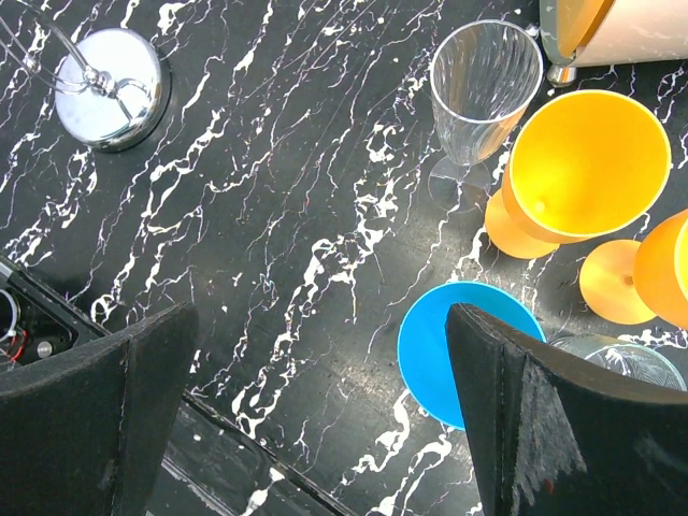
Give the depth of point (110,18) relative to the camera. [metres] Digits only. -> 0.516
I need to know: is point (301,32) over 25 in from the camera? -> no
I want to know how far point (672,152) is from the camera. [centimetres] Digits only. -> 37.0
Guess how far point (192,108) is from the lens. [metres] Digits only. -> 0.479
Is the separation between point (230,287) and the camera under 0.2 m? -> no
